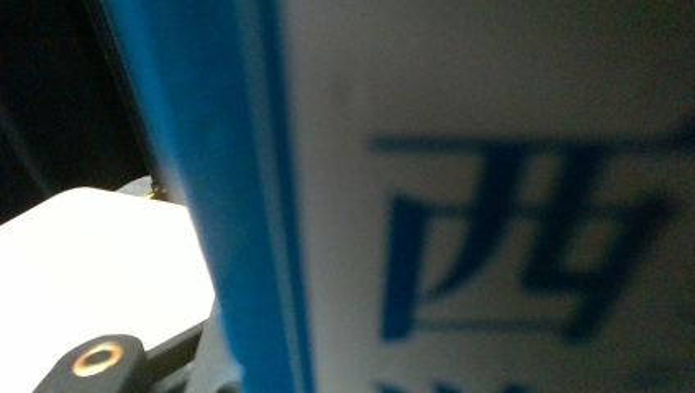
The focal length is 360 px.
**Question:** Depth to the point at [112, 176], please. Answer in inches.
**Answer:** It's 49.2 inches away.

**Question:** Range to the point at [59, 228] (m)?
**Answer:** Roughly 0.332 metres from the viewpoint.

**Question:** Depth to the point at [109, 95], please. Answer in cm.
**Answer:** It's 114.7 centimetres away.

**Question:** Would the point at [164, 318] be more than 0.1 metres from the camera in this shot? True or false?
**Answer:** True

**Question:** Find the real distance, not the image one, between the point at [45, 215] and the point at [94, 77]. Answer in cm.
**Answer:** Straight line: 96.7 centimetres.

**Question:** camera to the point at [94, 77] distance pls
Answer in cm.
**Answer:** 109.3 centimetres.

